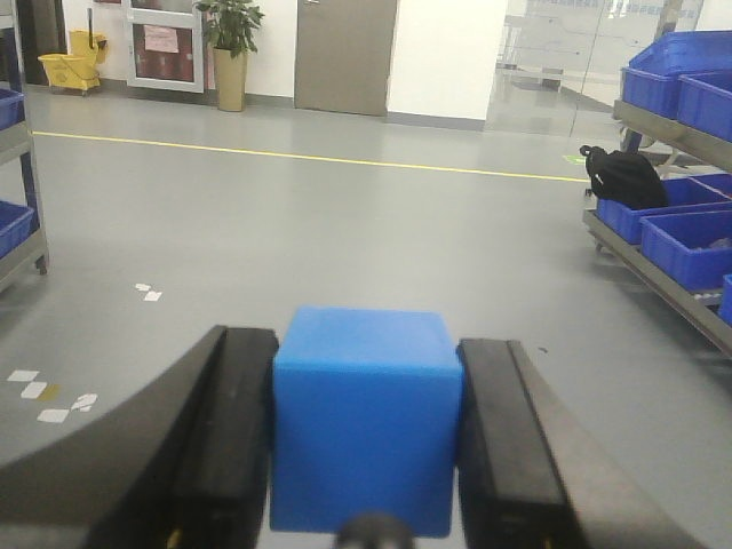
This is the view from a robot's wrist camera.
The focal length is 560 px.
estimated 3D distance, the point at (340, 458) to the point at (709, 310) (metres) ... 2.1
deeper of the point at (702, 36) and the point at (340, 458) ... point at (702, 36)
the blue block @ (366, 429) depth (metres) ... 0.1
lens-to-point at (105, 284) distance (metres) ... 2.1
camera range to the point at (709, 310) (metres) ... 1.9
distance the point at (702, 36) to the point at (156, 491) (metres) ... 2.5
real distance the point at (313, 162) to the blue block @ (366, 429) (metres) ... 3.7
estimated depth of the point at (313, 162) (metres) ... 3.7
